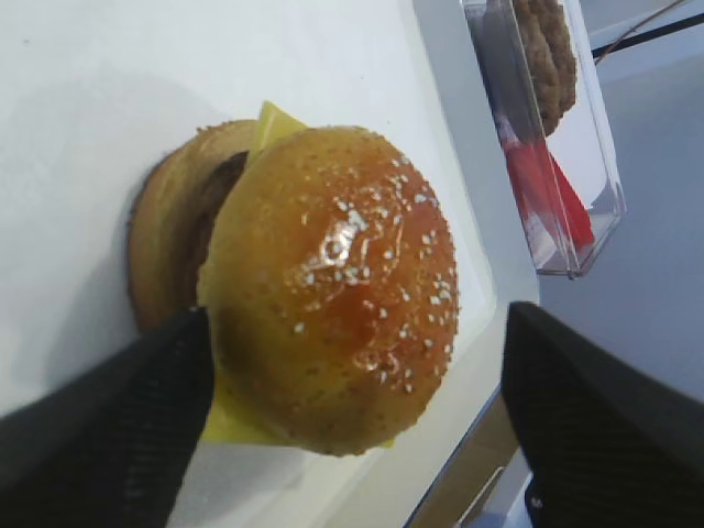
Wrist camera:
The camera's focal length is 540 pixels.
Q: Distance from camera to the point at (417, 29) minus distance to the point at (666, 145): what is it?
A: Close to -916 millimetres.
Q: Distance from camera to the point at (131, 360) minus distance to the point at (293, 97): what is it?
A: Close to -129 millimetres.
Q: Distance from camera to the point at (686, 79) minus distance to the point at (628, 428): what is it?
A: Close to 1053 millimetres.
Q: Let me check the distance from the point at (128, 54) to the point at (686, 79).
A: About 1254 millimetres, straight-line.
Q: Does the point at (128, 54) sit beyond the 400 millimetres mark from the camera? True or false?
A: false
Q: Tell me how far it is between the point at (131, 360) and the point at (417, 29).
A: About 263 millimetres apart.
